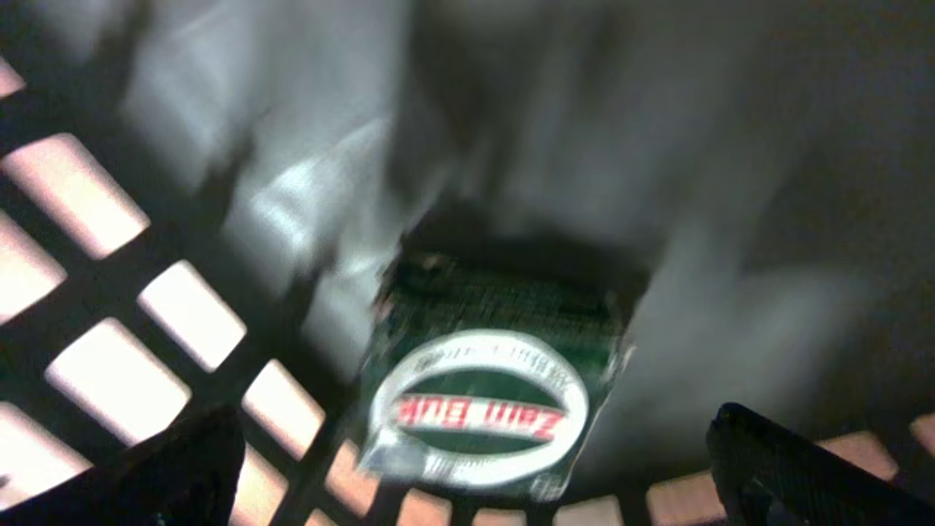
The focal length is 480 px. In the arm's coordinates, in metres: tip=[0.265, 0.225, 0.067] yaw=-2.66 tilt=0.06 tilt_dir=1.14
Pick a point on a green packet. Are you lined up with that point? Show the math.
Green packet: pixel (501, 348)
Spot straight below the gripper: (470, 368)
Error right in the picture ≈ 0.008 m
Error up in the picture ≈ 0.006 m
Picture right, in the arm's axes = (cos(yaw), sin(yaw)) = (cos(-2.66), sin(-2.66)) = (-0.886, -0.463)
Picture up, in the arm's axes = (-sin(yaw), cos(yaw)) = (0.463, -0.886)
Move = error right × picture right + error up × picture up = 0.008 × (-0.886, -0.463) + 0.006 × (0.463, -0.886) = (-0.004, -0.009) m
Goal = tip + move = (0.265, 0.225) + (-0.004, -0.009) = (0.261, 0.216) m
Distance to move = √((-0.004)² + (-0.009)²) = 0.010 m
Lined up (within 0.02 m)? 0.010 < 0.02, so yes
